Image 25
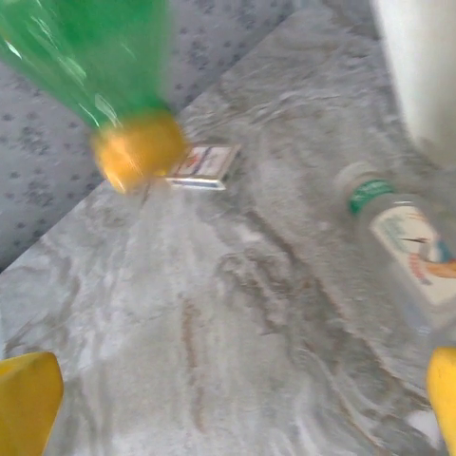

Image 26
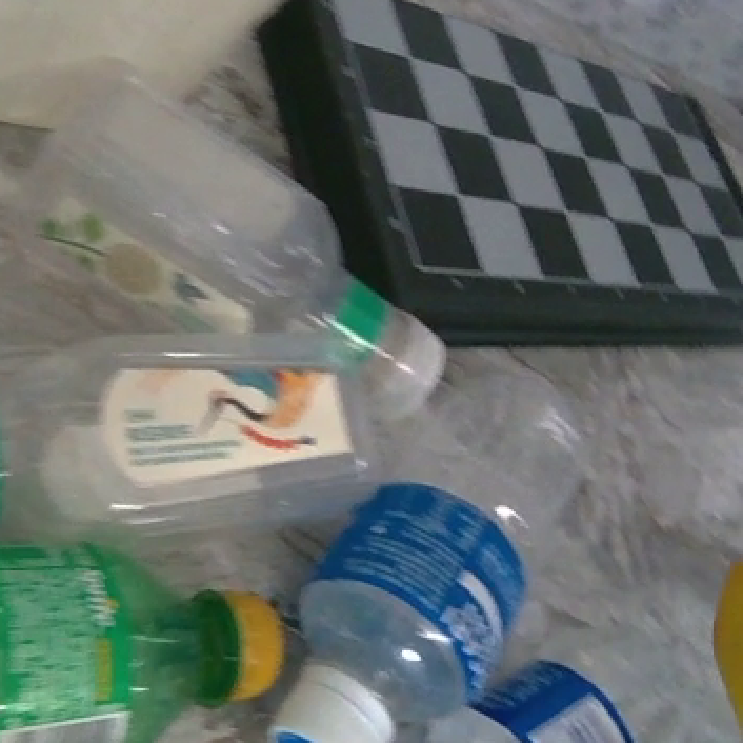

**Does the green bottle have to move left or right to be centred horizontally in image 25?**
right

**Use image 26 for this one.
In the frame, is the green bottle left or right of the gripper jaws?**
left

